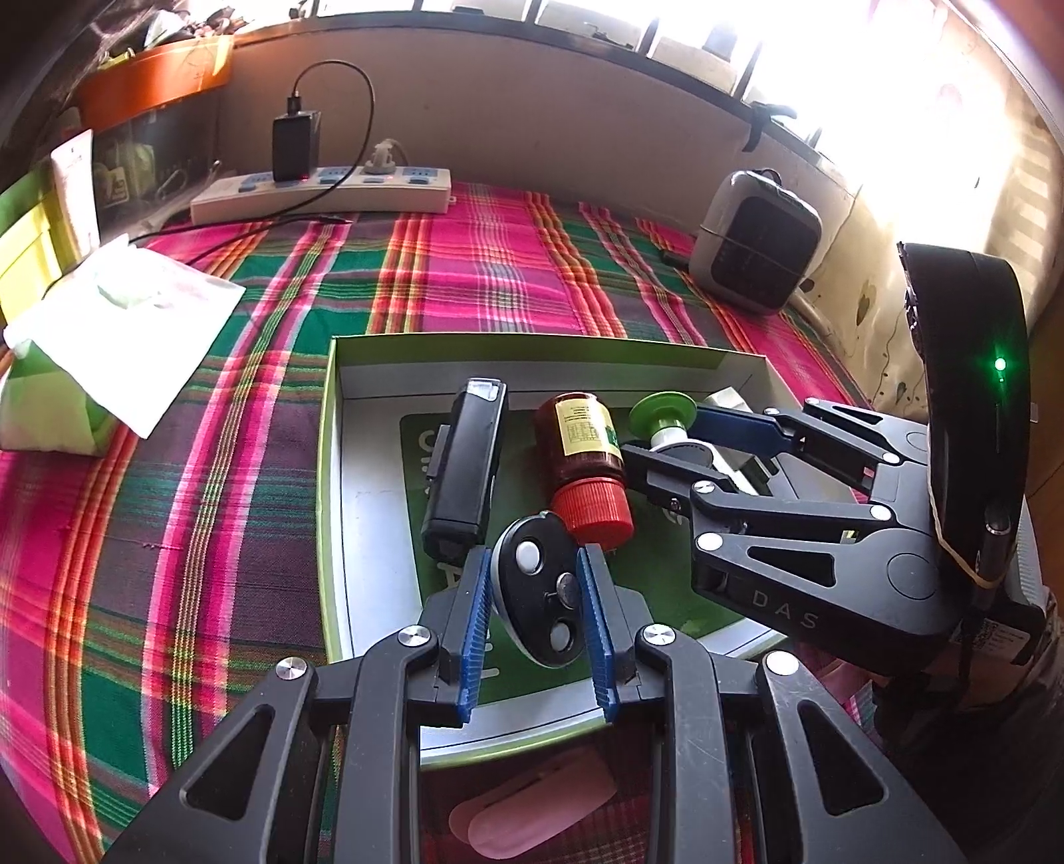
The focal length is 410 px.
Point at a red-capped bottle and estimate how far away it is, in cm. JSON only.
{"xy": [578, 448], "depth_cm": 14.6}
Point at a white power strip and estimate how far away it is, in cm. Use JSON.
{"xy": [411, 190], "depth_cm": 29.1}
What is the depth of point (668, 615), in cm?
14.6
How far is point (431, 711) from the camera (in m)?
0.06
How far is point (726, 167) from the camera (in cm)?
40.6
